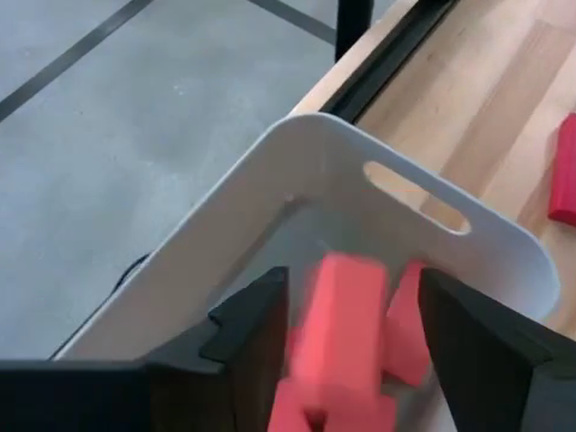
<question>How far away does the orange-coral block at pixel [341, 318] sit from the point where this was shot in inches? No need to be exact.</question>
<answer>7</answer>
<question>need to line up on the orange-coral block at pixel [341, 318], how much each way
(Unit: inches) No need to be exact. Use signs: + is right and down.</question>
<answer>0, 2</answer>
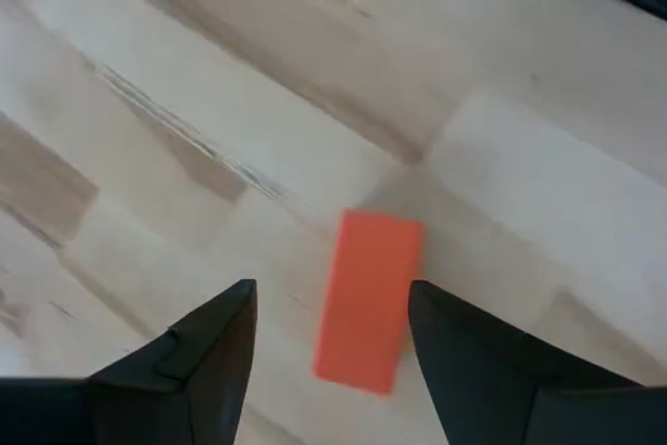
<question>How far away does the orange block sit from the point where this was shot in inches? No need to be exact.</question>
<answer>6</answer>
